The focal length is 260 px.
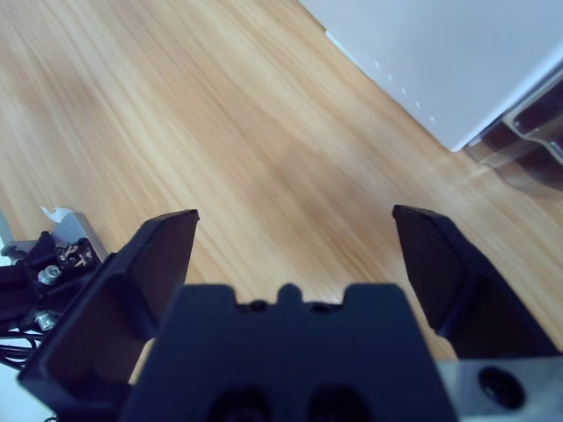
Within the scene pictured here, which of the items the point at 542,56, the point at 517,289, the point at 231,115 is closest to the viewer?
the point at 542,56

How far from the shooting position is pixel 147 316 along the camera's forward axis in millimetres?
81

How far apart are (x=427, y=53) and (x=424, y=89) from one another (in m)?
0.026

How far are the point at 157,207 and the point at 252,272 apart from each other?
0.108 meters

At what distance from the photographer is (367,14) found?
12.9 centimetres

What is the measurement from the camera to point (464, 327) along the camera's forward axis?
0.079 metres

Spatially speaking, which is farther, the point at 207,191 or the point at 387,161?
the point at 207,191

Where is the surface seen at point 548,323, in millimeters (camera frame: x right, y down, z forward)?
(156, 60, 151)

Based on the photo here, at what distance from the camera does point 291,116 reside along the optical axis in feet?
0.653

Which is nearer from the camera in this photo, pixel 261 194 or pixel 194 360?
pixel 194 360

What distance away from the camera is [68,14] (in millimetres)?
275

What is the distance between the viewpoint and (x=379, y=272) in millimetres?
180

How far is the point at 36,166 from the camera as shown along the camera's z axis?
11.24 inches

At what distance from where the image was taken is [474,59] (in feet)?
0.308

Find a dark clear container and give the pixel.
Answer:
[528, 146]

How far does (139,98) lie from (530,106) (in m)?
0.283

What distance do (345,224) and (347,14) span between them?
12.7 cm

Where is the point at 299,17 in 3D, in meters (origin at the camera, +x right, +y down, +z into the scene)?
(0.008, -0.157, 0.197)
